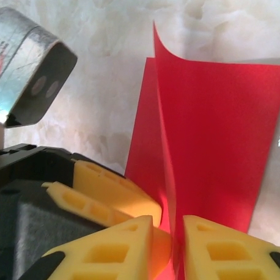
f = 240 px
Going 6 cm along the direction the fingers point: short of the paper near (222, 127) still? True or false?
False
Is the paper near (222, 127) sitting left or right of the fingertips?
Confirmed: right.
